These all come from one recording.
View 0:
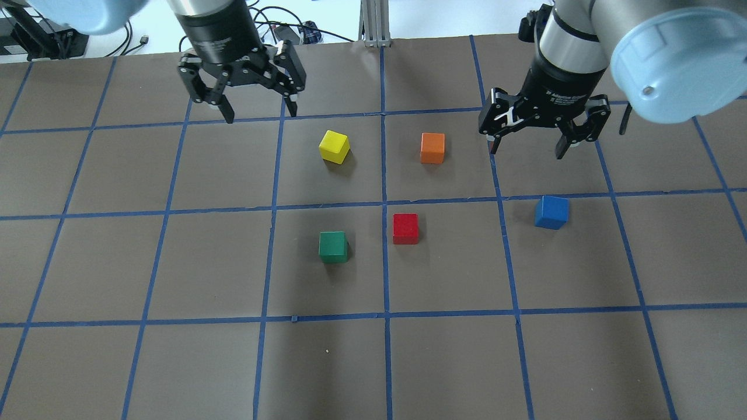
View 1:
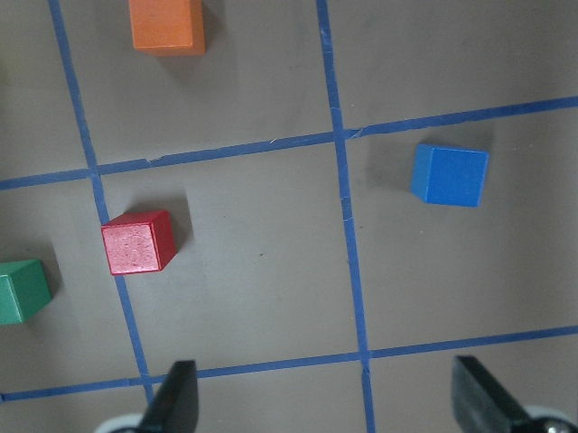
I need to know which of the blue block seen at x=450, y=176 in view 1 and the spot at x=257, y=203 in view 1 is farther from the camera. the spot at x=257, y=203 in view 1
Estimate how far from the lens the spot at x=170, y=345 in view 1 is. approximately 462 millimetres
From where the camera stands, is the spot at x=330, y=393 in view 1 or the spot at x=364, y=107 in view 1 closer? the spot at x=364, y=107 in view 1
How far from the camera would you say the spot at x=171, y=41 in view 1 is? approximately 344 millimetres
